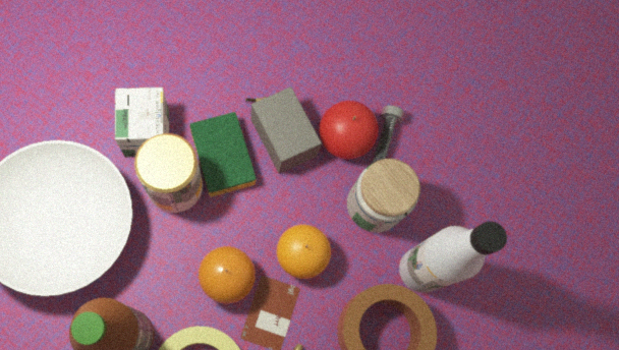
Using depth, how far is the card at x=270, y=313 from pixel x=179, y=255?
Options: 26.4 centimeters | 14.0 centimeters | 7.4 centimeters | 4.0 centimeters
14.0 centimeters

Looking from the camera, how much further away is the card at x=270, y=313 than the bottle at x=450, y=255?
Options: 21.7 centimeters | 12.2 centimeters
12.2 centimeters

Estimate the true distance between the bottle at x=450, y=255 and pixel x=462, y=238.
Options: 3.2 centimeters | 1.1 centimeters | 5.5 centimeters | 1.8 centimeters
3.2 centimeters

i need the depth for pixel x=314, y=64
Options: 62.3 centimeters | 88.9 centimeters
88.9 centimeters

Quick one: pixel x=462, y=238 nearer the lens than pixel x=610, y=307?
Options: No | Yes
Yes

What's the range from the camera to pixel x=179, y=255?
Options: 27.9 centimeters | 46.9 centimeters | 78.9 centimeters
78.9 centimeters

camera to pixel x=288, y=313 distance pls
Options: 78.2 centimeters | 36.9 centimeters
78.2 centimeters

What's the distance to pixel x=348, y=132 from the camera position?
Options: 122.9 centimeters | 79.0 centimeters
79.0 centimeters

